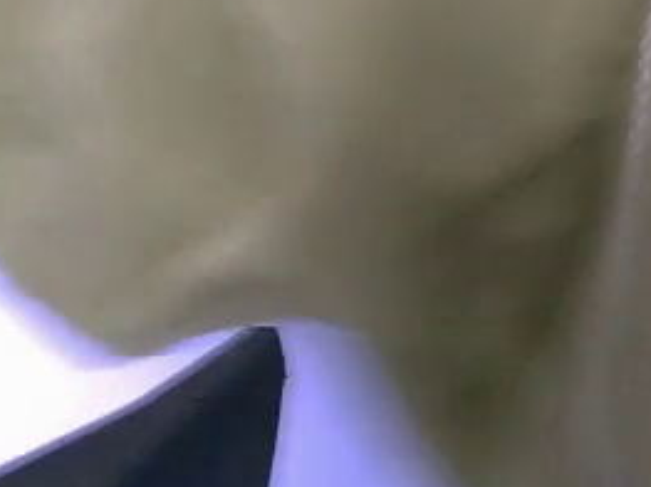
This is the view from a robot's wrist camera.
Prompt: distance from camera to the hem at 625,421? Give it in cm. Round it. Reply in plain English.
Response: The depth of the hem at 625,421 is 16 cm.

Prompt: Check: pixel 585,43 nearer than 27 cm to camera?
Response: yep

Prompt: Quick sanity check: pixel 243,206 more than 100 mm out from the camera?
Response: yep

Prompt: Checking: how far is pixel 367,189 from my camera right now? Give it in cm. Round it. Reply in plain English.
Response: From the lens, pixel 367,189 is about 20 cm away.

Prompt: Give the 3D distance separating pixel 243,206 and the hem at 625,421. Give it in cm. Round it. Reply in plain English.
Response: As the crow flies, pixel 243,206 to the hem at 625,421 is 10 cm.

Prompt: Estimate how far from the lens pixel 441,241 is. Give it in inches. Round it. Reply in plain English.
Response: The estimated depth of pixel 441,241 from the camera is 8 in.

